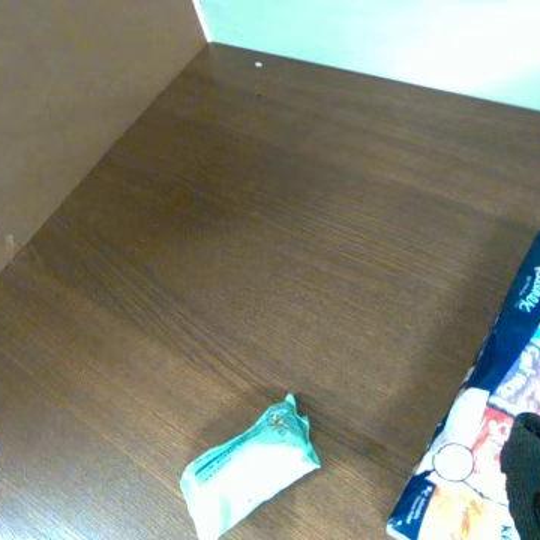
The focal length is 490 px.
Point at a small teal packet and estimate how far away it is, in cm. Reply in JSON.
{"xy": [245, 470], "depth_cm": 36.6}
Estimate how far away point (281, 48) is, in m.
0.67
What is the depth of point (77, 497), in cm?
43.3
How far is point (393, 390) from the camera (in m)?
0.41
